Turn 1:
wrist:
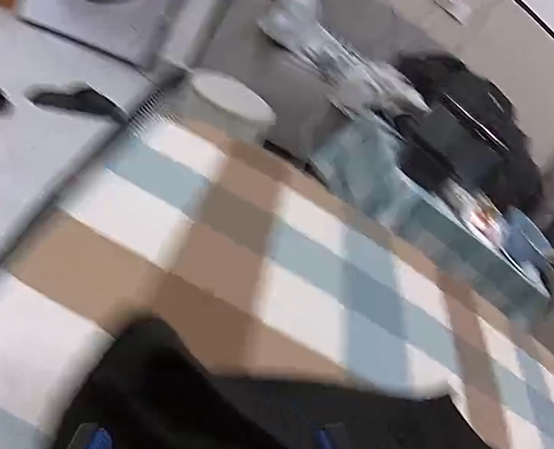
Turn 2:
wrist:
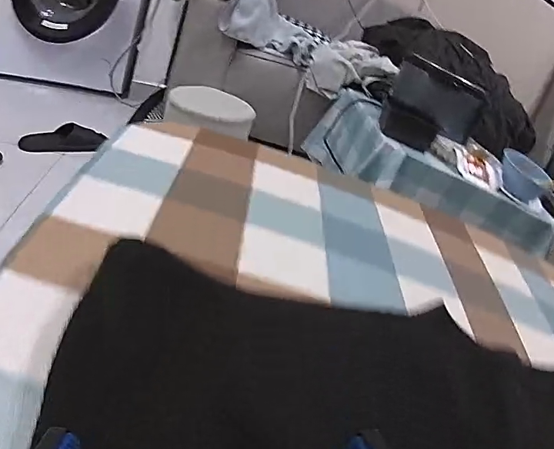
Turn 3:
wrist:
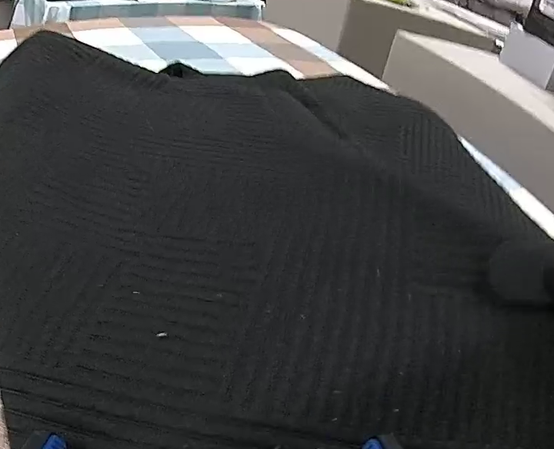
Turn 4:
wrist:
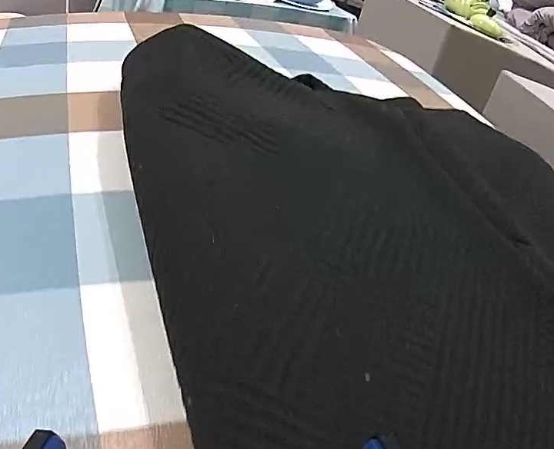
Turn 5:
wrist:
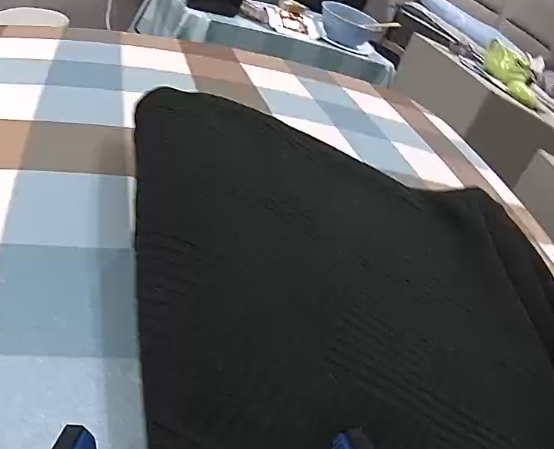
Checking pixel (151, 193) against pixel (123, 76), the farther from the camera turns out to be pixel (123, 76).
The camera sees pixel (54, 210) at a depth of 0.25 m.
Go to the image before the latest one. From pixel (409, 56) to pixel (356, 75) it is 0.75 m.
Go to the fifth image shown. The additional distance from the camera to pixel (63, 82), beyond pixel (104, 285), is 0.17 m.
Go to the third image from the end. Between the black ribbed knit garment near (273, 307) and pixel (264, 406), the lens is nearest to pixel (264, 406).
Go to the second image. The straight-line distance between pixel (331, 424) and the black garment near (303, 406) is 0.02 m.
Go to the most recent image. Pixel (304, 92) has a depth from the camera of 0.56 m.
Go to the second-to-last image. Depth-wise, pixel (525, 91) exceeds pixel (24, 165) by 0.33 m.
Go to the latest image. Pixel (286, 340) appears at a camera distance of 0.21 m.
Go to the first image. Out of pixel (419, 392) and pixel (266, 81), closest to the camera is pixel (419, 392).
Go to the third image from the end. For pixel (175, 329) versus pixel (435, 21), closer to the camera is pixel (175, 329).
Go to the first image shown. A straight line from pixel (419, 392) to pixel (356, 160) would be 1.45 m long.
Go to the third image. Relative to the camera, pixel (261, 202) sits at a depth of 0.24 m.
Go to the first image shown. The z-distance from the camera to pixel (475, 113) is 2.06 m.
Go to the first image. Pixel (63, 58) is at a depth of 1.88 m.
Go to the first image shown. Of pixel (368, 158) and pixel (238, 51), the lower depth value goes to pixel (368, 158).
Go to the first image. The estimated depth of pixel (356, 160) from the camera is 1.74 m.
